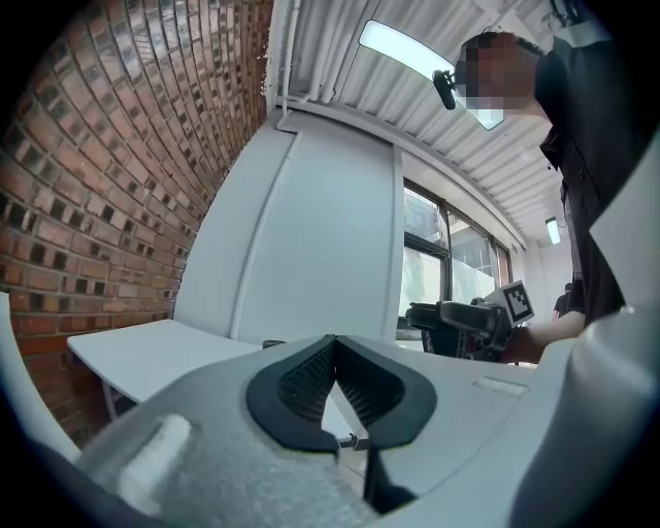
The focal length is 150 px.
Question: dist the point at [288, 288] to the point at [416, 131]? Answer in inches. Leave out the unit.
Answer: 81.2

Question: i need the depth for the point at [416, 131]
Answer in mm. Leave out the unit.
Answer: 1317

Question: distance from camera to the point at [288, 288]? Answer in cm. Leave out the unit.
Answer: 85.7

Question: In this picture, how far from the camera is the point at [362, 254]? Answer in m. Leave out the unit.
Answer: 1.022

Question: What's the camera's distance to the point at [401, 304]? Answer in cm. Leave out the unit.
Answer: 139.2

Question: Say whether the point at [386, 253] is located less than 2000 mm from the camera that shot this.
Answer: yes

